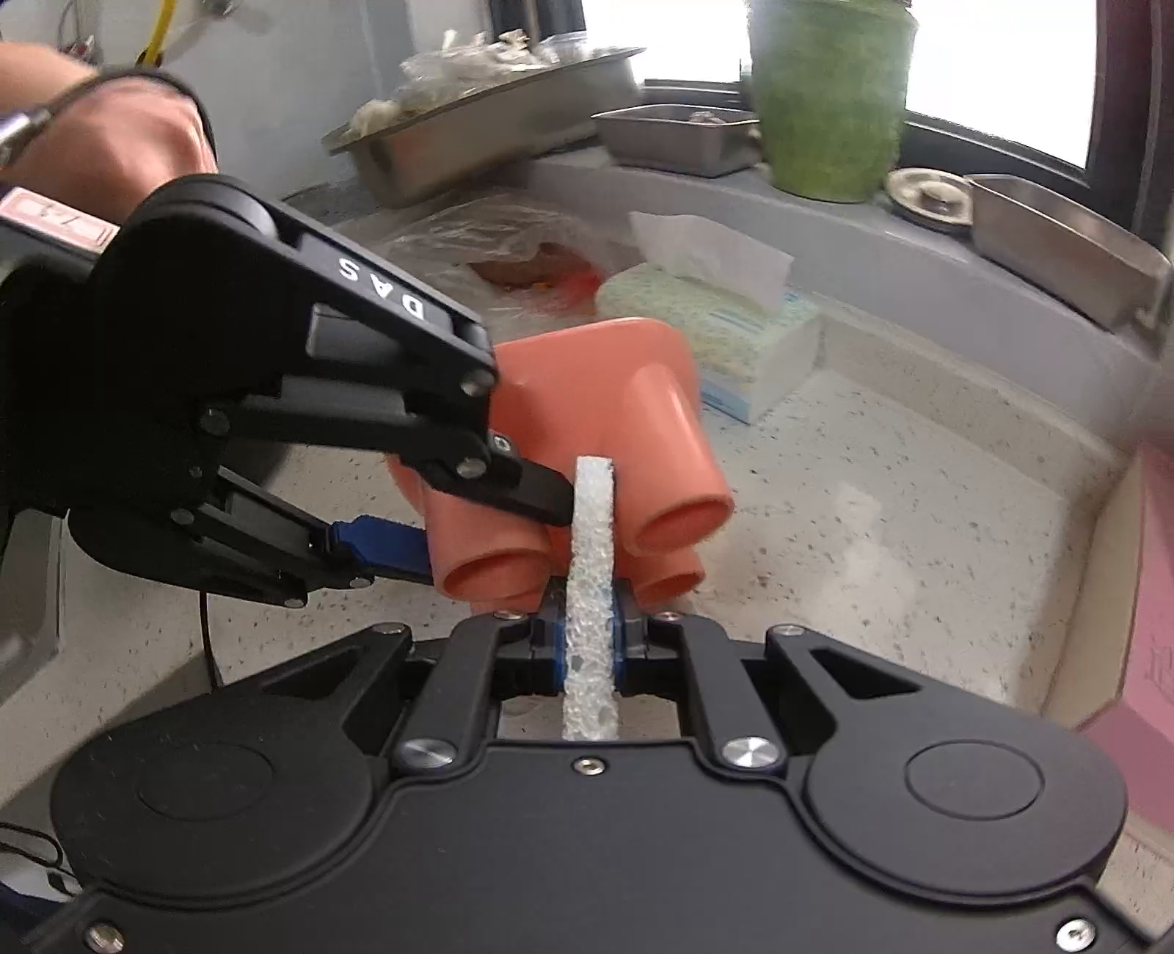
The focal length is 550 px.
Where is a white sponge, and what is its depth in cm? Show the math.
Pixel: (591, 544)
Edges: (566, 598), (614, 598)
Apparent size = 614 - 566 = 48 px
Physical size ≈ 1.1 cm
Depth = focal length * physical size / apparent size = 550 * 1.1 / 48 = 12.6 cm
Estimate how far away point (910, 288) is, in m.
0.29
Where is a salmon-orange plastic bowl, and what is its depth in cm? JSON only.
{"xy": [588, 368], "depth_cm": 17.6}
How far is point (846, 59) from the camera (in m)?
0.24
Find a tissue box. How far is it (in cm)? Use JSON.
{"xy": [734, 331], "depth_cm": 30.6}
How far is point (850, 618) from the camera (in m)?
0.23
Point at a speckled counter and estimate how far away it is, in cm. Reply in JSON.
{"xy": [881, 514], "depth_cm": 26.7}
